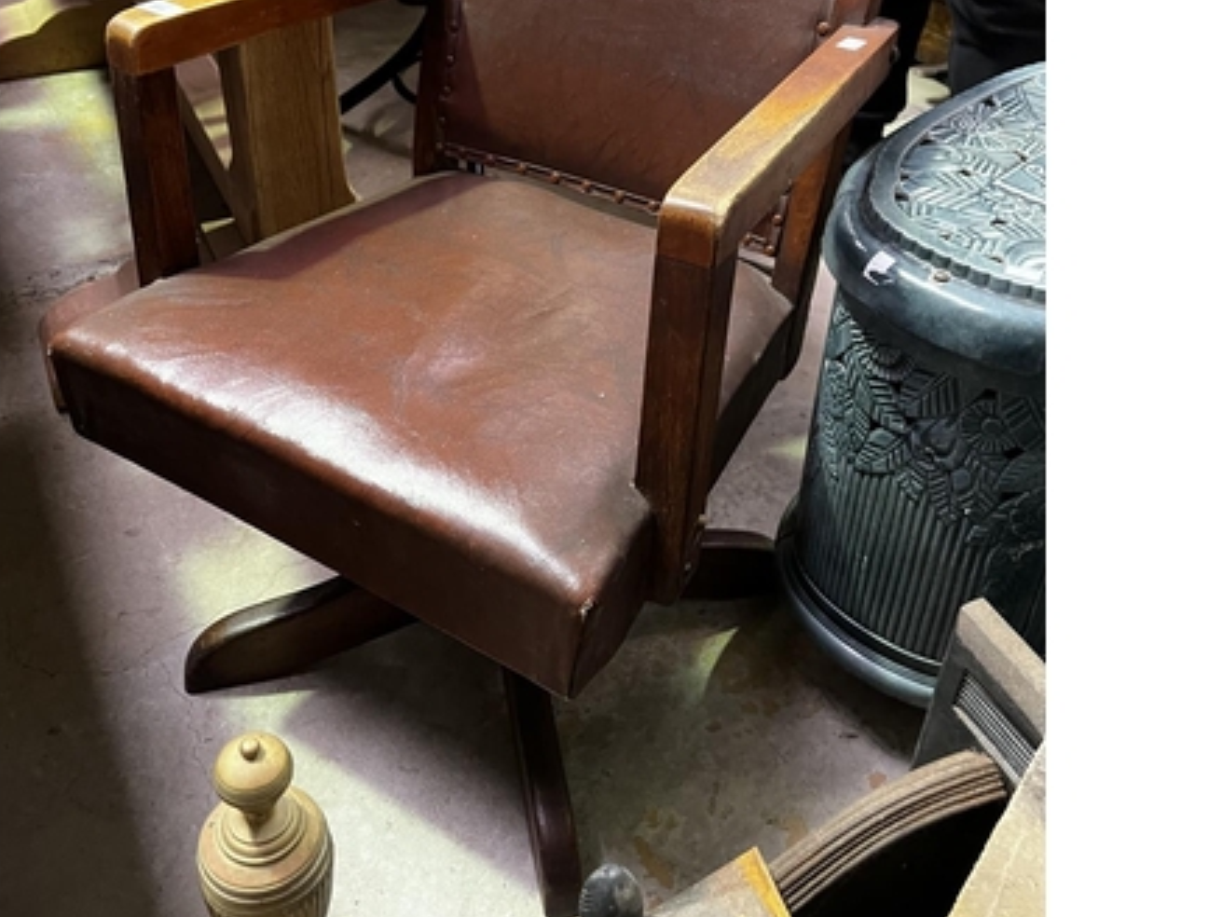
Input: Estimate the distance between the camera and the brown leather seat cushion. Report lengths in m.
Output: Around 1.33 m
Input: Estimate the distance between the camera and the ceramic garden stool seen at x=929, y=395. Report lengths in m.
Output: Around 1.42 m
Input: Estimate the distance between the camera and point x=297, y=507. Report lengths in m.
Output: Around 1.33 m
Input: Estimate the distance between the camera and point x=644, y=775. Report lengths in m.
Output: Around 1.57 m
Input: Estimate the distance between the camera and point x=977, y=473. Report lengths in m.
Output: Around 1.43 m
Input: Estimate the distance between the camera and point x=859, y=26. Report lengths in m.
Output: Around 1.44 m
Input: Judging from the image, how far is the ceramic garden stool seen at x=929, y=395 from the brown leather seat cushion seen at x=418, y=409? Report lengths in m.
Output: Around 0.41 m
